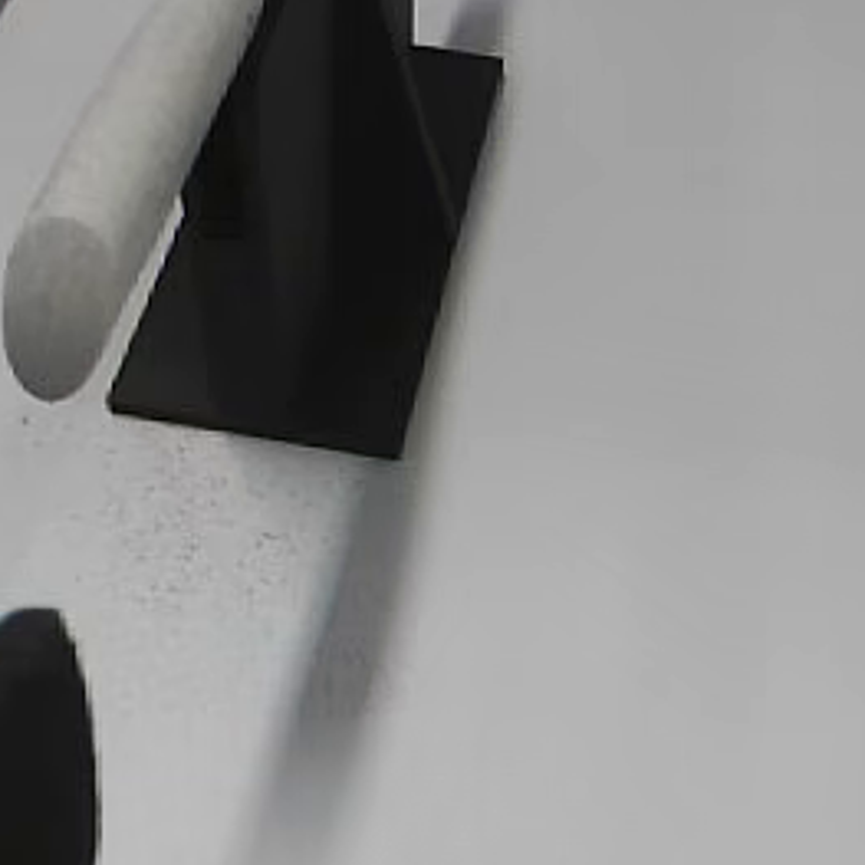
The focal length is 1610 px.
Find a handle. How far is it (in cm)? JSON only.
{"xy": [110, 192], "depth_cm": 26.9}
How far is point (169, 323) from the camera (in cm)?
43.4
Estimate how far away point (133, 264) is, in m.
0.28
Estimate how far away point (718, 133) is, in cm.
49.9
